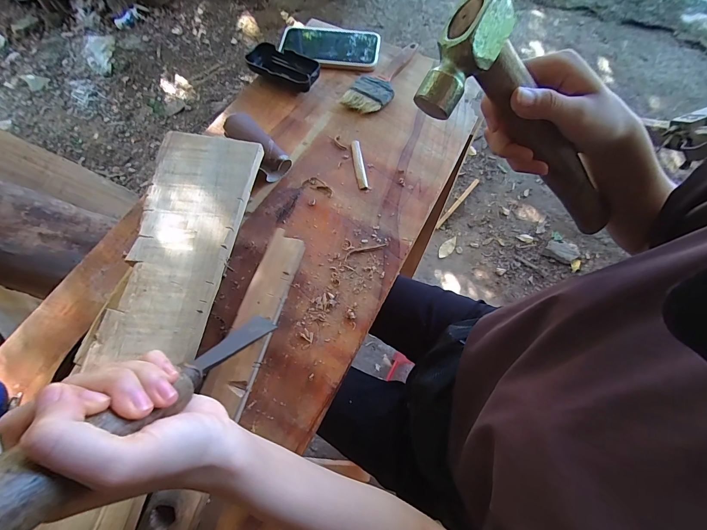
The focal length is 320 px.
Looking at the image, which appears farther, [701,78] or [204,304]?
[701,78]

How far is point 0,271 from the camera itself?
37.34 inches

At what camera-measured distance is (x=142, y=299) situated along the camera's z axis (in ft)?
0.974

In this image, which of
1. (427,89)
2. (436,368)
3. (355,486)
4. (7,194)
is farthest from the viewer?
(7,194)

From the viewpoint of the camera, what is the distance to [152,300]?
29.7 centimetres

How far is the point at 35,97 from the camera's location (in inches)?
73.92

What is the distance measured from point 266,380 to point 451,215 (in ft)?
4.062

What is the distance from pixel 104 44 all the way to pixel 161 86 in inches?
21.15

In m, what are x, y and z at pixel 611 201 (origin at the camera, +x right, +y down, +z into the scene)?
(0.287, -0.070, 0.361)

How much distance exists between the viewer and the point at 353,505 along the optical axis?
0.849 ft

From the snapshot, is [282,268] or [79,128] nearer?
[282,268]

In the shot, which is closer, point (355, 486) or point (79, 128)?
point (355, 486)

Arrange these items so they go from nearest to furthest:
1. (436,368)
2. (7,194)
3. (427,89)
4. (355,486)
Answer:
(427,89)
(355,486)
(436,368)
(7,194)

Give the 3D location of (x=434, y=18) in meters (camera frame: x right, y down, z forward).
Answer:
(0.412, -1.260, 1.659)

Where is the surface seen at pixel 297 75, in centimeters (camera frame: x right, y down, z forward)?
(-8.6, -28.9, 49.4)

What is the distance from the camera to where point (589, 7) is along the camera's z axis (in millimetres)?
1579

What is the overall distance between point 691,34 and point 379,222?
2084mm

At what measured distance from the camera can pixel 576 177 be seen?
1.022 feet

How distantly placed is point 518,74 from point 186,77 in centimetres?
209.2

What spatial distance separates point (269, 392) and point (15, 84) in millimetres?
2788

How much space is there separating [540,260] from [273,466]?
135.5cm

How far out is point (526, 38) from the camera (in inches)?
61.73

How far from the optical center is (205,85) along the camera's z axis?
176.2cm
